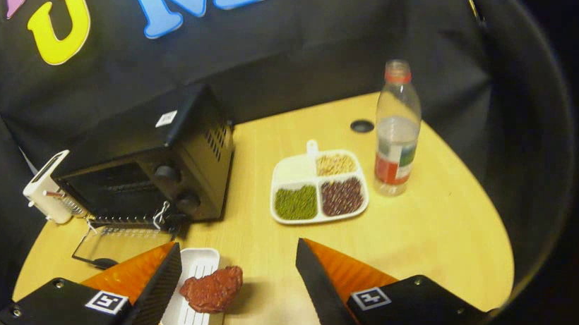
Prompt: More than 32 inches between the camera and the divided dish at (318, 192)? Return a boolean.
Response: false

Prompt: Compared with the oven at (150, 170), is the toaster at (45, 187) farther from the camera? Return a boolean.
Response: true

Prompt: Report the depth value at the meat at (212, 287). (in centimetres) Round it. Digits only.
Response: 21

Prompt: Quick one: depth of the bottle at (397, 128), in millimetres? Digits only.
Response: 258

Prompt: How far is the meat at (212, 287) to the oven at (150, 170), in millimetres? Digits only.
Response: 198

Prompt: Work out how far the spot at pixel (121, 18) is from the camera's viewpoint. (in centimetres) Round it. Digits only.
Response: 33

